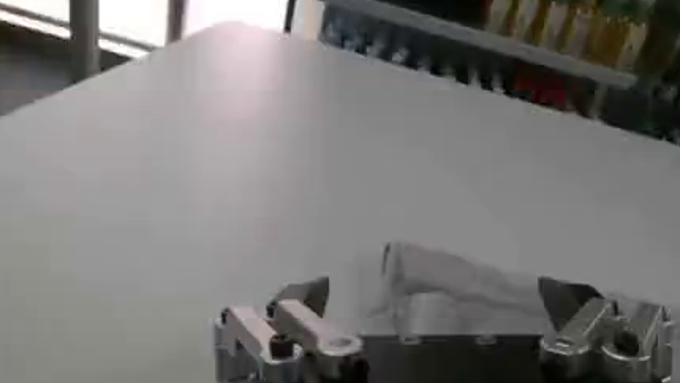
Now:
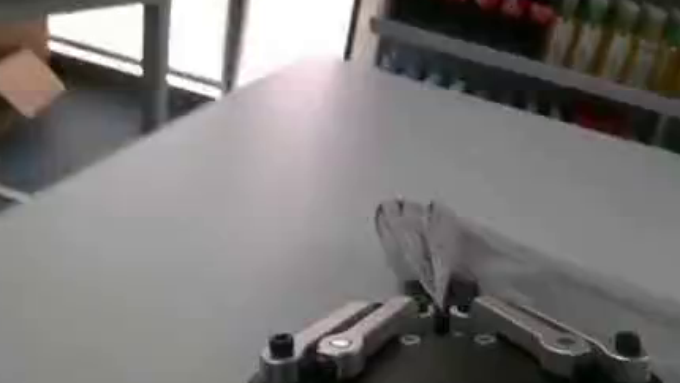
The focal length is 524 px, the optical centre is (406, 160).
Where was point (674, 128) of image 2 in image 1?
[609, 97]
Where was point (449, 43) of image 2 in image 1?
[391, 11]
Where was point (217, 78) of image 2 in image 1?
[159, 43]
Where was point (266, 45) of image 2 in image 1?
[210, 10]
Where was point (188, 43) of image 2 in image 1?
[128, 8]
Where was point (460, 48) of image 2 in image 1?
[402, 16]
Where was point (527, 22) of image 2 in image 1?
out of view
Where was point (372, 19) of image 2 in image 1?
out of view
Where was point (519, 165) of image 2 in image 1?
[426, 130]
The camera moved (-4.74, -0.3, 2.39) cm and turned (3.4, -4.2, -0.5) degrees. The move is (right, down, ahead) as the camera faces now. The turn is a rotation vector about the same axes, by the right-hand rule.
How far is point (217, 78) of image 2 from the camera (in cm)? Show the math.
In image 1: (159, 43)
Lens distortion: small
With the camera's turn undone = (159, 43) rotated by (-3.4, 4.2, 0.5) degrees = (208, 76)
Disparity in x = 208 - 217 = -9 px, too small to triangulate
Estimated depth ~ 223.5 cm
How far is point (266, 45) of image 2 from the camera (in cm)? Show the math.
In image 1: (210, 10)
Lens distortion: small
With the camera's turn undone = (210, 10) rotated by (-3.4, 4.2, 0.5) degrees = (256, 45)
Disparity in x = 256 - 266 = -10 px
Pixels from centre = 256 - 406 = -150 px
Depth = (focal length * move right - pixels from centre * move ahead) / disparity = (524 * (-4.74) - (-150) * 2.39) / (-10) = (-2483.76 - (-358.5)) / (-10) = -2125.26 / (-10) = 212.5 cm
